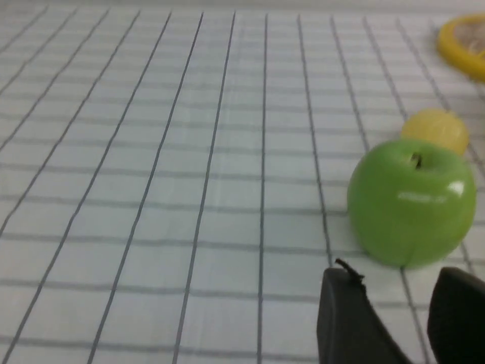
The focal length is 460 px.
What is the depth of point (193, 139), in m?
0.42
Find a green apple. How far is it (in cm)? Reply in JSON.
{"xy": [413, 188], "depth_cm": 27.3}
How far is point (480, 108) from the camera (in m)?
0.47
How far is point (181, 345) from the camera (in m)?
0.27
